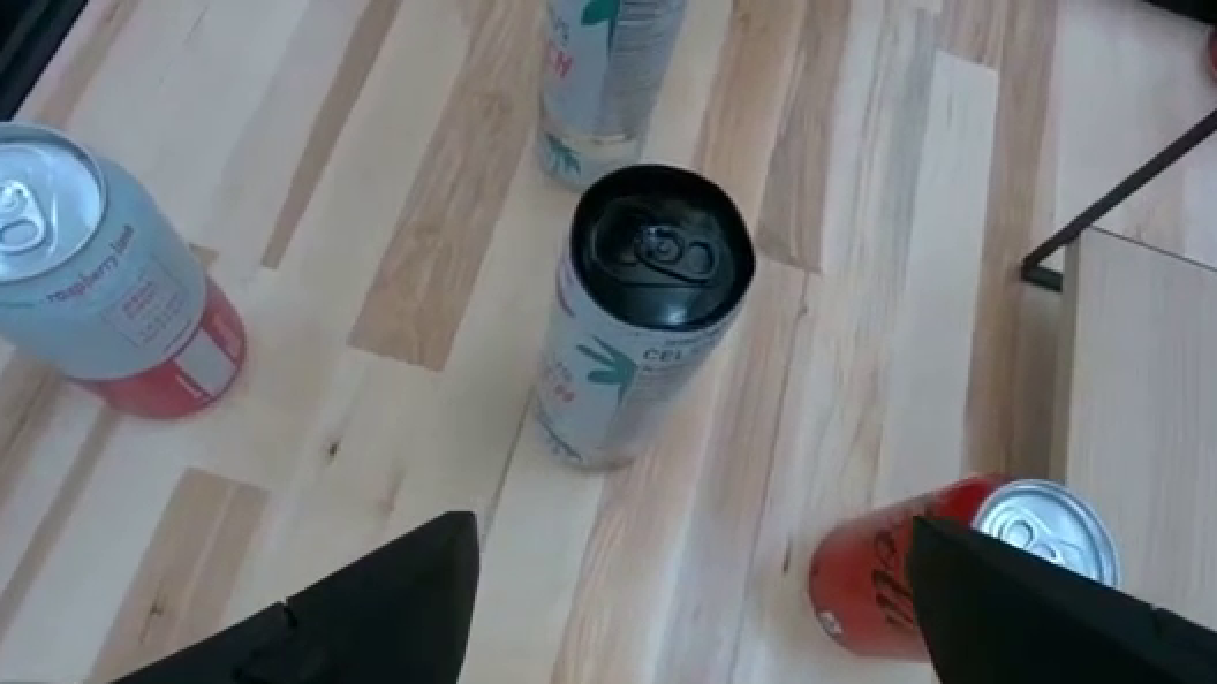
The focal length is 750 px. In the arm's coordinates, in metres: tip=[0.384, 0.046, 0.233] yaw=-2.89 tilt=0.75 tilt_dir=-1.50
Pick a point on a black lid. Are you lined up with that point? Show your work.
Black lid: pixel (660, 240)
Where the gripper would land if lowered straight down: (561, 655)
Gap right in the picture: about 0.011 m
Gap up in the picture: about 0.103 m
Picture right, in the arm's axes = (cos(yaw), sin(yaw)) = (cos(-2.89), sin(-2.89)) = (-0.969, -0.249)
Picture up, in the arm's axes = (-sin(yaw), cos(yaw)) = (0.249, -0.969)
Move = gap right * picture right + gap up * picture up = 0.011 * (-0.969, -0.249) + 0.103 * (0.249, -0.969) = (0.015, -0.103) m
New position = tip + move = (0.384, 0.046) + (0.015, -0.103) = (0.399, -0.057) m
Length of the move = sqrt(0.015^2 + (-0.103)^2) = 0.104 m
Lined up (within 0.02 m)? 0.104 >= 0.02, so no
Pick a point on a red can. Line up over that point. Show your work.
Red can: pixel (1024, 510)
Where the gripper would land if lowered straight down: (561, 655)
Gap right in the picture: about 0.139 m
Gap up in the picture: about 0.038 m
Picture right, in the arm's axes = (cos(yaw), sin(yaw)) = (cos(-2.89), sin(-2.89)) = (-0.969, -0.249)
Picture up, in the arm's axes = (-sin(yaw), cos(yaw)) = (0.249, -0.969)
Move = gap right * picture right + gap up * picture up = 0.139 * (-0.969, -0.249) + 0.038 * (0.249, -0.969) = (-0.125, -0.071) m
New position = tip + move = (0.384, 0.046) + (-0.125, -0.071) = (0.259, -0.025) m
Length of the move = sqrt((-0.125)^2 + (-0.071)^2) = 0.144 m
Lined up before the move (within 0.02 m)? 0.144 >= 0.02, so no
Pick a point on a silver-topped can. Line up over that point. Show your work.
Silver-topped can: pixel (609, 35)
Where the gripper would land if lowered straight down: (561, 655)
Gap right in the picture: about 0.000 m
Gap up in the picture: about 0.226 m
Picture right, in the arm's axes = (cos(yaw), sin(yaw)) = (cos(-2.89), sin(-2.89)) = (-0.969, -0.249)
Picture up, in the arm's axes = (-sin(yaw), cos(yaw)) = (0.249, -0.969)
Move = gap right * picture right + gap up * picture up = 0.000 * (-0.969, -0.249) + 0.226 * (0.249, -0.969) = (0.056, -0.219) m
New position = tip + move = (0.384, 0.046) + (0.056, -0.219) = (0.440, -0.173) m
Length of the move = sqrt(0.056^2 + (-0.219)^2) = 0.226 m
Lined up before the move (within 0.02 m)? 0.226 >= 0.02, so no
